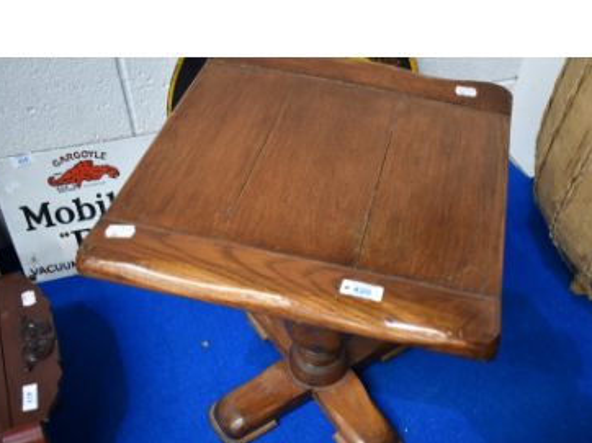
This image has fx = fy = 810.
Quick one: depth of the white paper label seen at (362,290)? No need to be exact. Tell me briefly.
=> 78cm or so.
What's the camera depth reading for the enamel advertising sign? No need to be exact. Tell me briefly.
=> Close to 124cm.
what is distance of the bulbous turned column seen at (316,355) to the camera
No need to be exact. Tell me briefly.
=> Roughly 113cm from the viewpoint.
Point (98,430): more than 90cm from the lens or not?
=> yes
